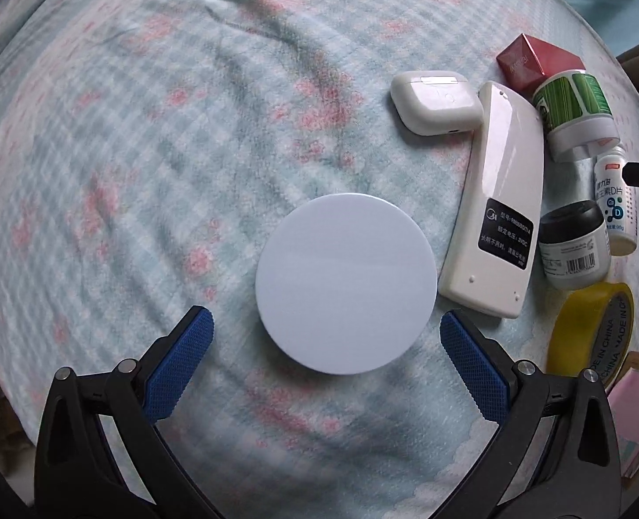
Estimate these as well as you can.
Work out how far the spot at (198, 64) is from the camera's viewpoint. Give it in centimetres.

13.1 centimetres

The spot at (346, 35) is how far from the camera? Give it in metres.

0.134 metres

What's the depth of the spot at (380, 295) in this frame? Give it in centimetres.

9.7 centimetres

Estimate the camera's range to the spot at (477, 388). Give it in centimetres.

7.6 centimetres

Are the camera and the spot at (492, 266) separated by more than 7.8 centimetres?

yes

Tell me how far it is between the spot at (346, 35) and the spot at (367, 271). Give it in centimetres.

15.7 centimetres

